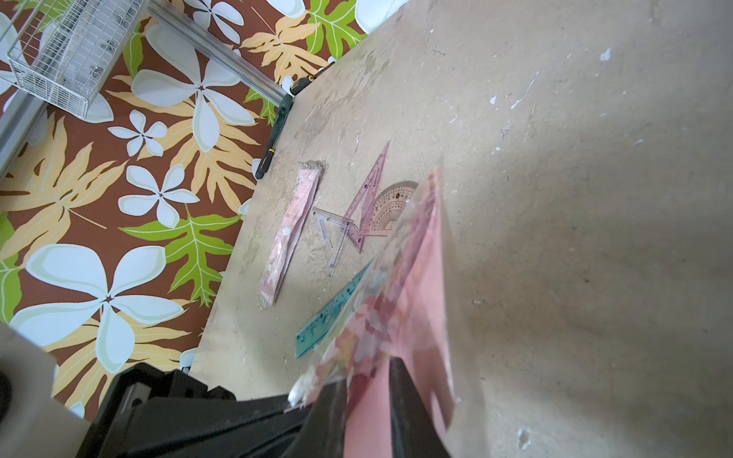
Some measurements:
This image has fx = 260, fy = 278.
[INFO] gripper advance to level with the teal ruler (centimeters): 15.6
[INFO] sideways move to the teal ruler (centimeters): left 5.7
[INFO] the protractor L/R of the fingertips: right
